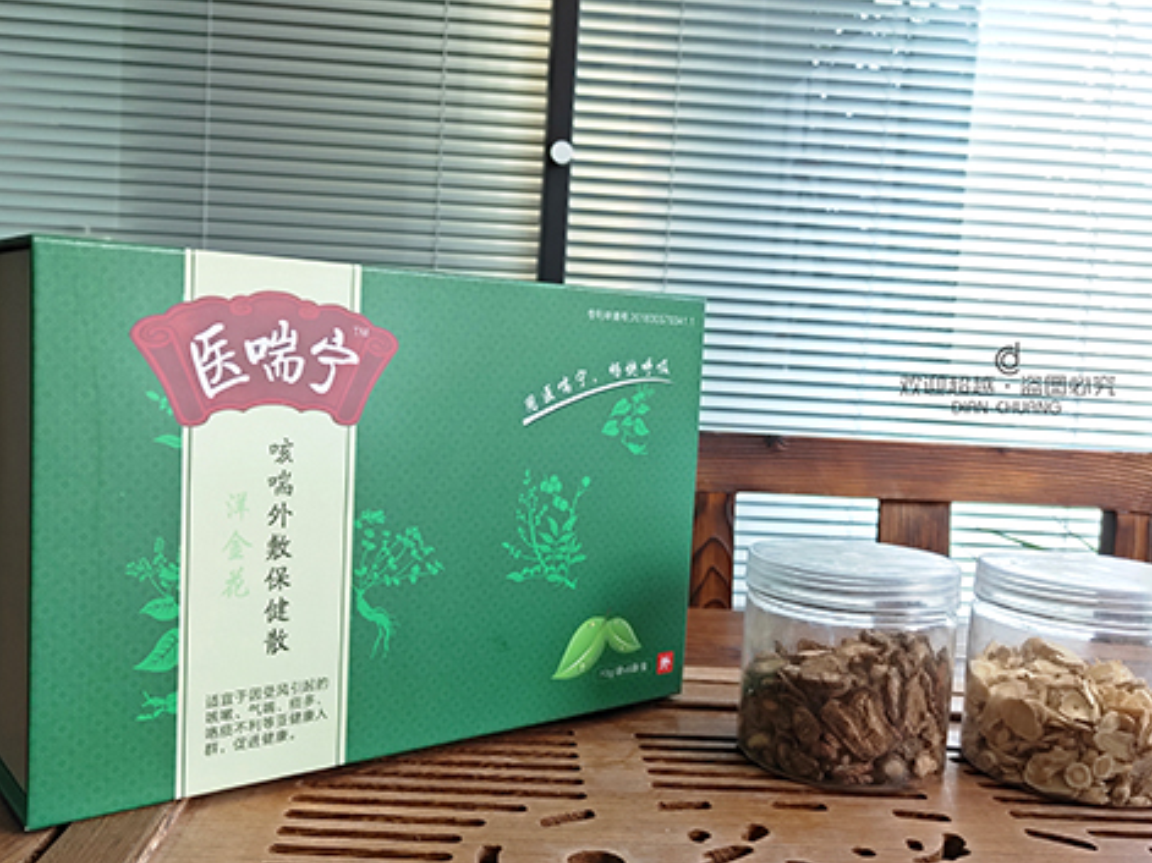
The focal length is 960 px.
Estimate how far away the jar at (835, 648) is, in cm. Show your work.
Endpoints: (847, 540), (847, 789)
Actual size ~ 11.3 cm
Size in pixels = 789 - 540 = 249 px
Distance from the camera = focal length * actual size / size in pixels = 960 * 11.3 / 249 = 43.6 cm
